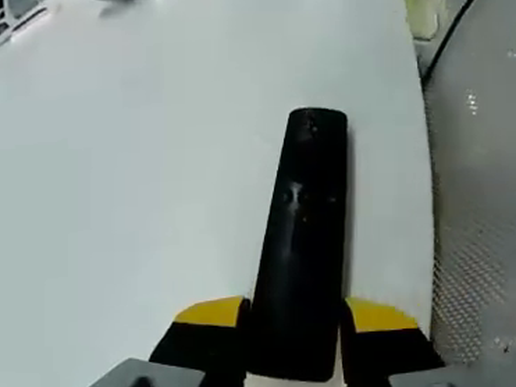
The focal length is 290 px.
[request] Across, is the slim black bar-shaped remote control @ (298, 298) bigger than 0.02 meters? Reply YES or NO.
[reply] YES.
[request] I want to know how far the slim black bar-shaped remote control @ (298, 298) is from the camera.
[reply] 10.9 centimeters.
